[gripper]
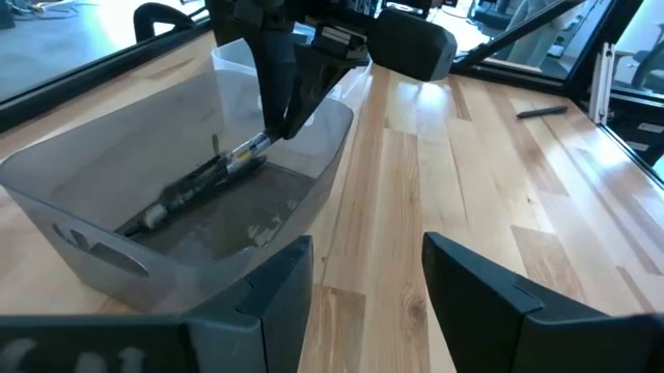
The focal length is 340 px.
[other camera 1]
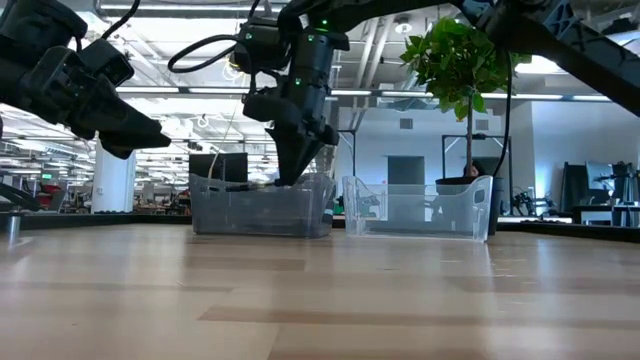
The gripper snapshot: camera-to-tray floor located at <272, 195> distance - 30.5 cm
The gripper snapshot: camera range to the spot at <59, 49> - 225.1 cm
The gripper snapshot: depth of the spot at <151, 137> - 25.9 cm
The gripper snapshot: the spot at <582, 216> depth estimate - 35.4 cm
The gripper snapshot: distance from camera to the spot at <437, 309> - 9.4 cm
